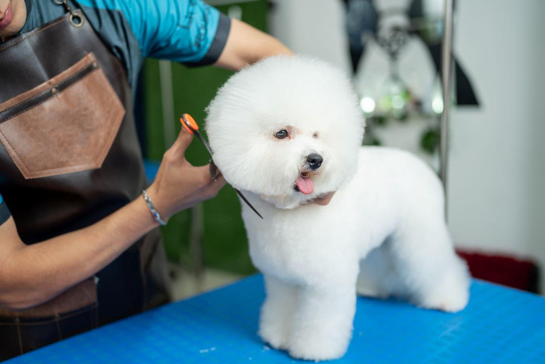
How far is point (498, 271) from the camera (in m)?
2.025
